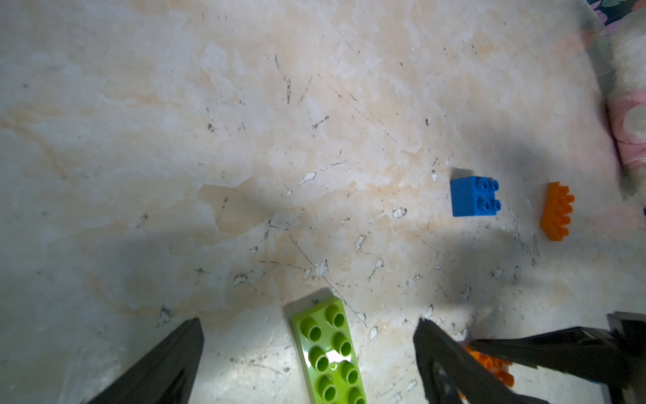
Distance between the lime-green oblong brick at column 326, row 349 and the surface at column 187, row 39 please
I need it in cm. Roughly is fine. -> 18 cm
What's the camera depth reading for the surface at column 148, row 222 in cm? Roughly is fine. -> 11 cm
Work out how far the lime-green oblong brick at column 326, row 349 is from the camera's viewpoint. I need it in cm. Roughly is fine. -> 13 cm
